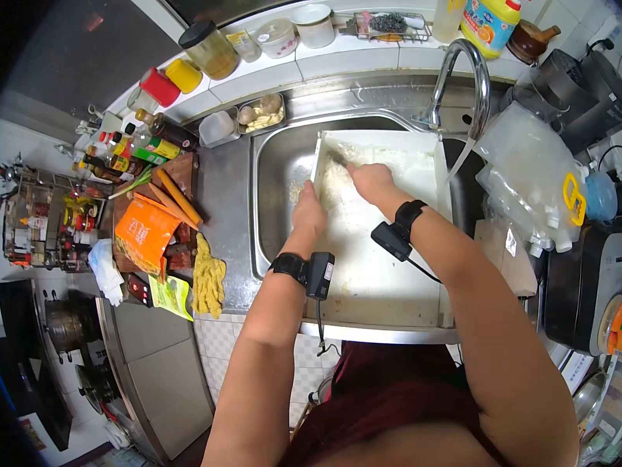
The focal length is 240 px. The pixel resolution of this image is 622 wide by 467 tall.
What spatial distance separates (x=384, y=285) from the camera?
479mm

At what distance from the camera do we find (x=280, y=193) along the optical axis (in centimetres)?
75.1

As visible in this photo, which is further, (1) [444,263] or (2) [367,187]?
(2) [367,187]

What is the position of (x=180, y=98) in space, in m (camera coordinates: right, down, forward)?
(-0.401, -0.400, 0.556)

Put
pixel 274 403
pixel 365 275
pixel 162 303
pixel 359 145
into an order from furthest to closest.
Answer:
pixel 162 303 > pixel 359 145 > pixel 365 275 > pixel 274 403

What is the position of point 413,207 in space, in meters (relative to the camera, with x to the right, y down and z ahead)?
(0.164, -0.042, 0.359)

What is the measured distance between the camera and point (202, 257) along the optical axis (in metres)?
0.604

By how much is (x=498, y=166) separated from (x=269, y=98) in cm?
54.2

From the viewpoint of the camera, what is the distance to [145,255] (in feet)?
1.953

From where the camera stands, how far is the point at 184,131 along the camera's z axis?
2.001ft

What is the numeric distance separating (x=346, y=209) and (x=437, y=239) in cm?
25.9

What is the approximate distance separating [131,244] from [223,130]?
1.534 feet

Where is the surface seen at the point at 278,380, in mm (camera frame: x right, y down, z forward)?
(-43, 174, 247)

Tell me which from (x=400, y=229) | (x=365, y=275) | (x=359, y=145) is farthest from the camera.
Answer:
(x=359, y=145)

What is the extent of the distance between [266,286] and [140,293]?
0.685m

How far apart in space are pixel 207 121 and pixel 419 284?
2.218ft

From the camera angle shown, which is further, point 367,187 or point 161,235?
point 161,235

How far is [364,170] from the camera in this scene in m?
0.462

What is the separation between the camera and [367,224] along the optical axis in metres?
0.537

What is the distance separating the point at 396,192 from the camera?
16.58 inches

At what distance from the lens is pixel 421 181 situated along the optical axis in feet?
1.745

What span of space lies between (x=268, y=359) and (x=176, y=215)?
1.718 feet
